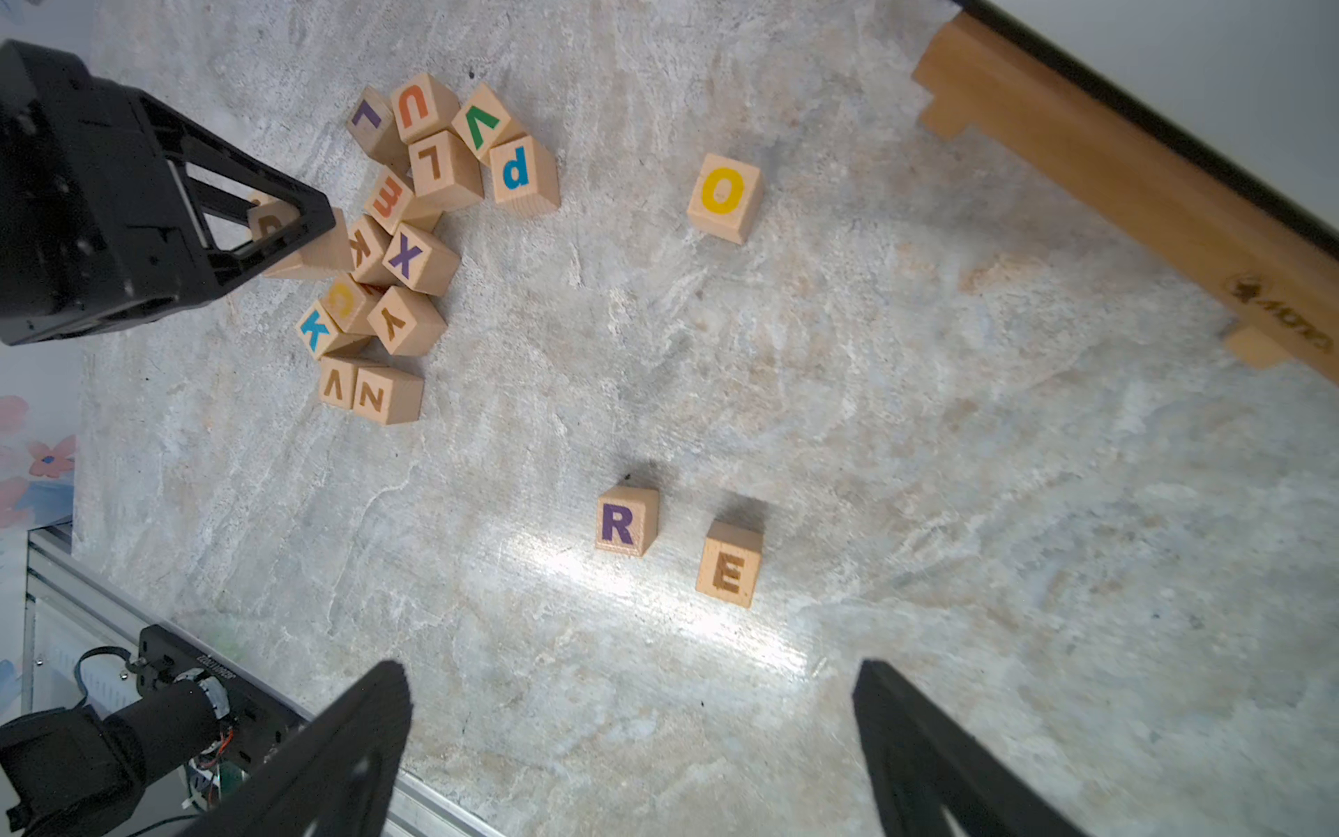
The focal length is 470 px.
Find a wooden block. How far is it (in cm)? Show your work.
Pixel: (727, 193)
Opposite edges: (694, 187), (757, 209)
Apparent size = √((757 − 694)² + (209 − 187)²) = 67 px
Physical size ≈ 3.4 cm
Depth = focal length × physical size ÷ apparent size = 470 × 3.4 ÷ 67 = 23.9 cm
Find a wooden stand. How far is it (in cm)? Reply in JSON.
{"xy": [1001, 106], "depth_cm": 17.6}
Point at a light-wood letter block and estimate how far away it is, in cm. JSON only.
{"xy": [406, 321], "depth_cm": 29.9}
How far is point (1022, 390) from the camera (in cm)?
22.8
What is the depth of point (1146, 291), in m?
0.211
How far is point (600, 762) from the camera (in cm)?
31.5
